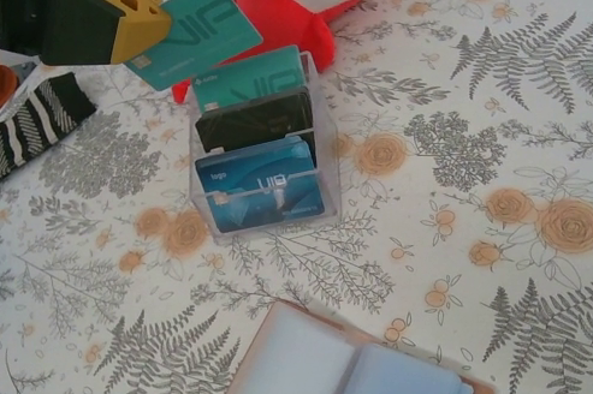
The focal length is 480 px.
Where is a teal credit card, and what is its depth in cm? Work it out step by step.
Pixel: (211, 31)
Edges: (126, 65), (237, 9)
Size in the image = √((237 − 126)² + (65 − 9)²) = 124 px
Real size ≈ 8.0 cm
Distance from the camera = focal length × real size / size in the image = 480 × 8.0 / 124 = 31.0 cm
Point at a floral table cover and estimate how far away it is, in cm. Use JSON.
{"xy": [519, 242], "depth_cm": 31.1}
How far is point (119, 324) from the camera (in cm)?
38.1
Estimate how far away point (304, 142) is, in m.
0.34
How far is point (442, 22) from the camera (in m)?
0.42
